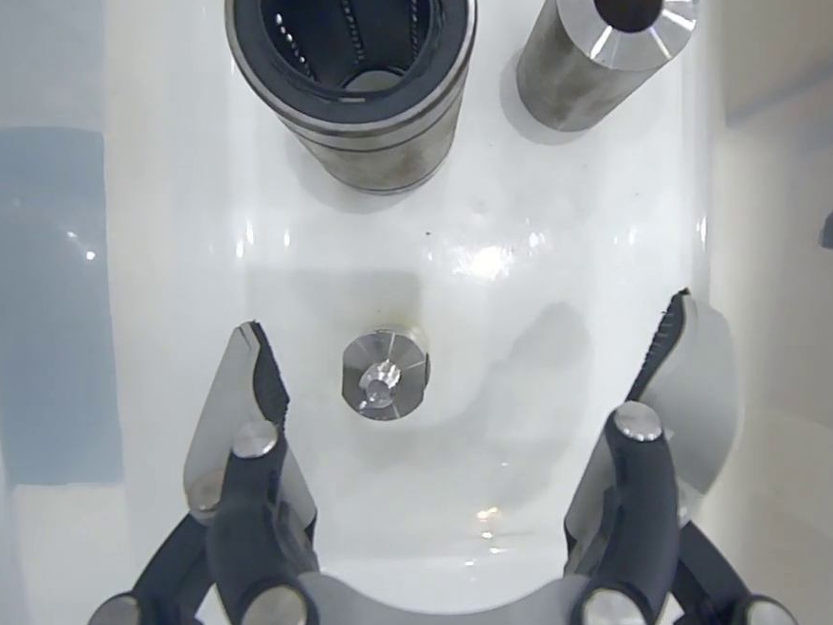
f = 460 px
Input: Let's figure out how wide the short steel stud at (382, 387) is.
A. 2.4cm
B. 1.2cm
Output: A
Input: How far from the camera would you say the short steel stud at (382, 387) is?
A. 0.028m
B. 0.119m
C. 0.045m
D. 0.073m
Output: B
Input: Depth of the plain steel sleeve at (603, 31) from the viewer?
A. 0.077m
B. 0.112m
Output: B
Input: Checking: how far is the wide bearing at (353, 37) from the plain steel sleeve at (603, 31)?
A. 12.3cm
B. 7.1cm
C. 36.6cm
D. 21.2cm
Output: B
